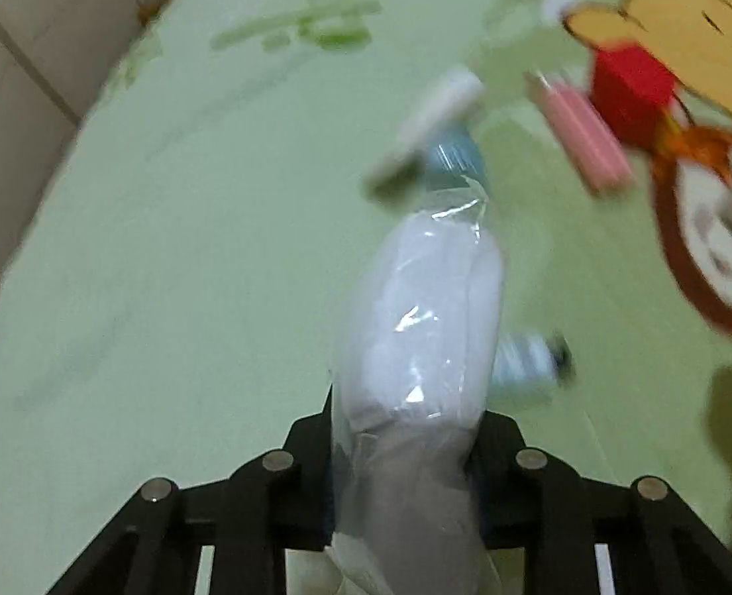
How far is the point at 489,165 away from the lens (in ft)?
0.730

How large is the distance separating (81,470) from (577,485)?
297mm

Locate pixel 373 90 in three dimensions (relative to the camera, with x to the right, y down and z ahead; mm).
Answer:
(3, -150, 271)

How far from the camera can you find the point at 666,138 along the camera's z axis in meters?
0.198

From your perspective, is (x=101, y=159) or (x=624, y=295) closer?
(x=624, y=295)

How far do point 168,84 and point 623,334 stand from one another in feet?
1.513

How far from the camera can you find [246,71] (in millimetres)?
323

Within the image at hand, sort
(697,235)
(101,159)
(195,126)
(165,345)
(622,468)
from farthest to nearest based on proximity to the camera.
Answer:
1. (101,159)
2. (195,126)
3. (165,345)
4. (697,235)
5. (622,468)

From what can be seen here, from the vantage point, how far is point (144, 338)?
237 mm

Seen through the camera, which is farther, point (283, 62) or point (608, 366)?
point (283, 62)

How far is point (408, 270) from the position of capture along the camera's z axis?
84mm

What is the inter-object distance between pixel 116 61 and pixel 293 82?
1196 millimetres

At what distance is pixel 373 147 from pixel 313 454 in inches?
8.30

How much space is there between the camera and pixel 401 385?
0.248 feet

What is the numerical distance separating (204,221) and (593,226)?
243 millimetres

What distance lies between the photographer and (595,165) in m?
0.188

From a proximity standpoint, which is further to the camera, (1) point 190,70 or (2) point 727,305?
(1) point 190,70

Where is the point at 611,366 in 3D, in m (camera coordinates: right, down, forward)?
(0.114, 0.034, 0.164)

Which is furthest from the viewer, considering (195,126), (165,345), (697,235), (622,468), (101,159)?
(101,159)

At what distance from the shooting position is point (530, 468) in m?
0.071

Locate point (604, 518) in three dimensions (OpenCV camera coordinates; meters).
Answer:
(0.042, 0.041, 0.057)

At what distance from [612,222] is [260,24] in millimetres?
403

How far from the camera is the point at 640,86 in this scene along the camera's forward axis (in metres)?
0.169
